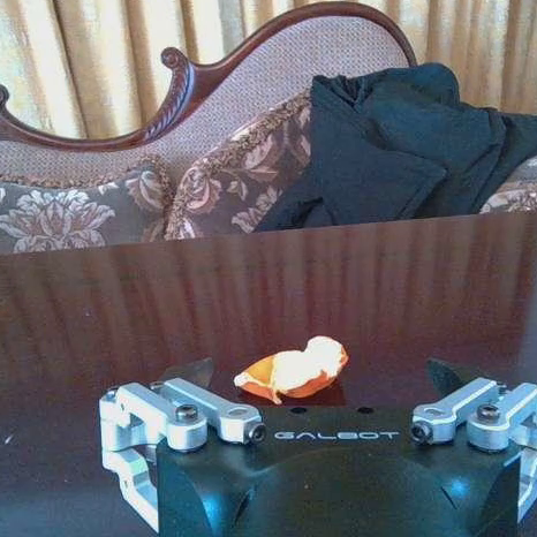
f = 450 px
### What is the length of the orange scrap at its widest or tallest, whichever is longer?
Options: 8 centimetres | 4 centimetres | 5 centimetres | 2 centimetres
5 centimetres

